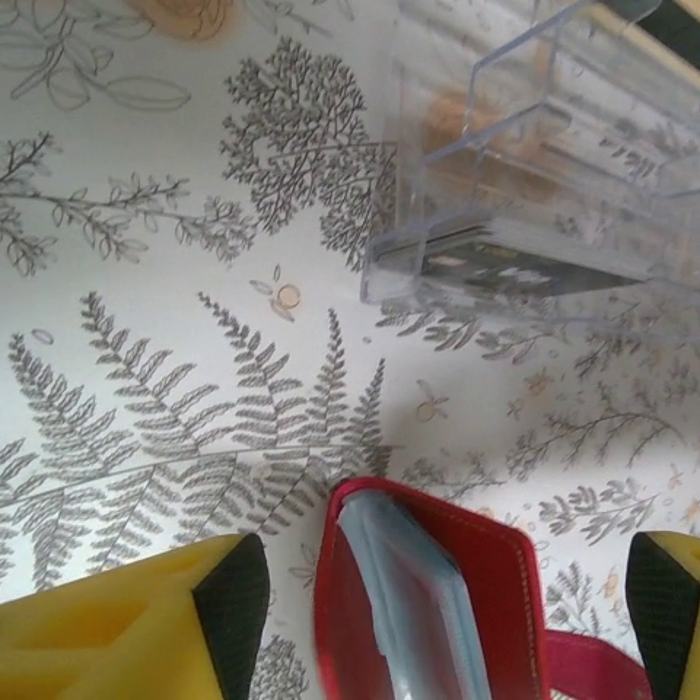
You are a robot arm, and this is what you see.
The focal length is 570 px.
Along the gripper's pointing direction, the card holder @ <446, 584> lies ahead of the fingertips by 1.8 in.
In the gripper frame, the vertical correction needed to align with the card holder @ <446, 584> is 2.3 in down.
